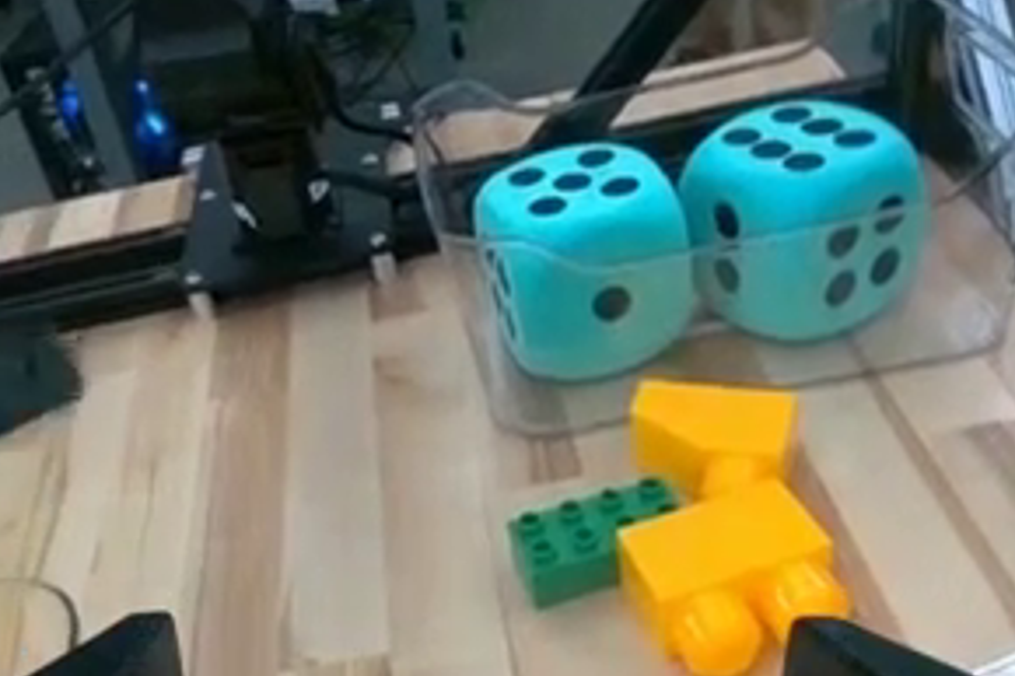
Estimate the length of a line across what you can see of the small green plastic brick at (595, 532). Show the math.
True size: about 3.3 cm
Edges: (584, 500), (613, 582)
Apparent size = sqrt((613 - 584)^2 + (582 - 500)^2) = 87 px
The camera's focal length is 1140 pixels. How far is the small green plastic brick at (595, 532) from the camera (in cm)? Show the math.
Distance from the camera = focal length * true size / apparent size = 1140 * 3.3 / 87 = 43.2 cm
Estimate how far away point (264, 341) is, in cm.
62.2
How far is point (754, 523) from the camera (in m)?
0.397
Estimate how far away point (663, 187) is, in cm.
49.0
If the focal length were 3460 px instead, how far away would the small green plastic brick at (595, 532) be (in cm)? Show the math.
Distance from the camera = focal length * true size / apparent size = 3460 * 3.3 / 87 = 131.2 cm
